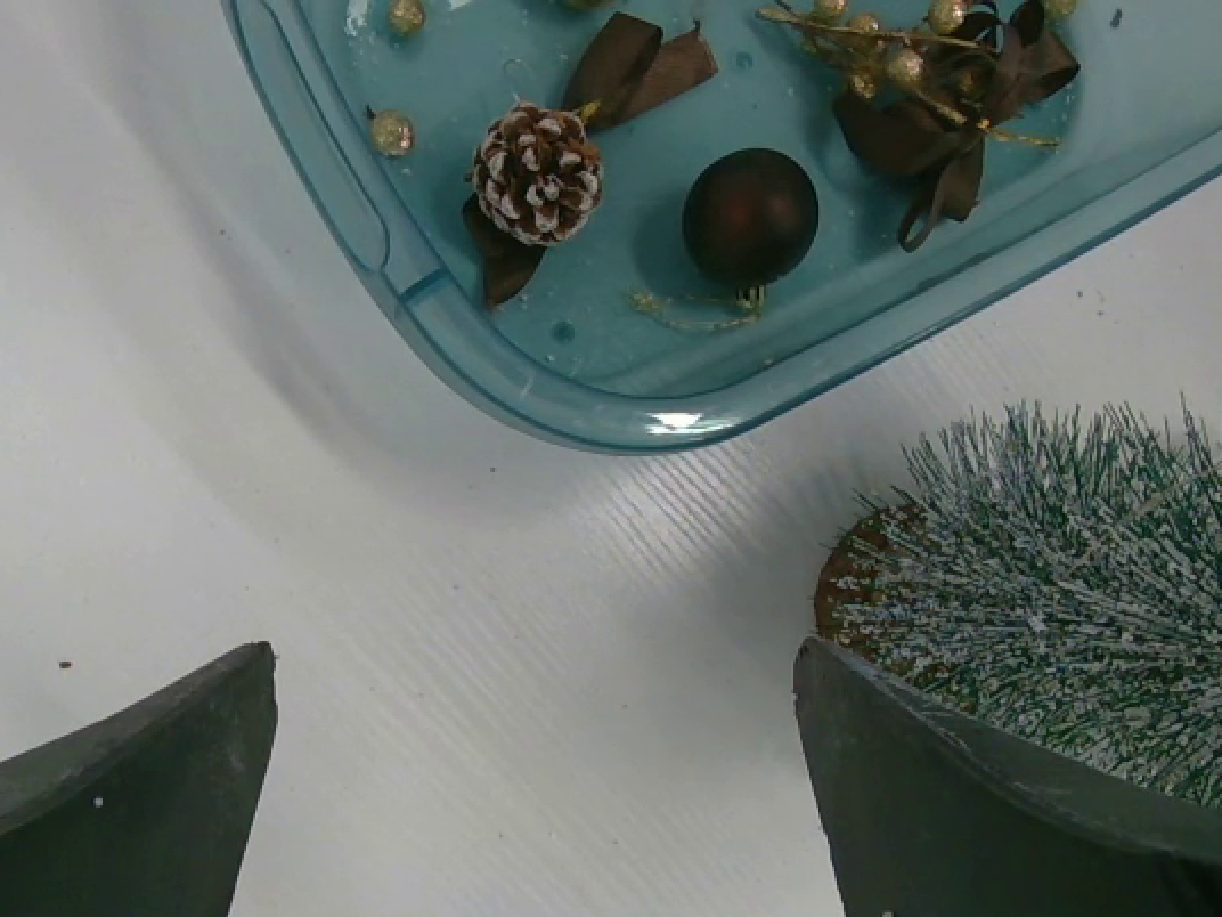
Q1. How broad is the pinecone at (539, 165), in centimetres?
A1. approximately 4.3 cm

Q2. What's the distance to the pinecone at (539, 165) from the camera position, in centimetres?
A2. approximately 29.2 cm

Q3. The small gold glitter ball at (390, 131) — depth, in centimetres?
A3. approximately 31.1 cm

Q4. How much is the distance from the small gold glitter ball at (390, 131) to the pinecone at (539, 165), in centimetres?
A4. approximately 6.0 cm

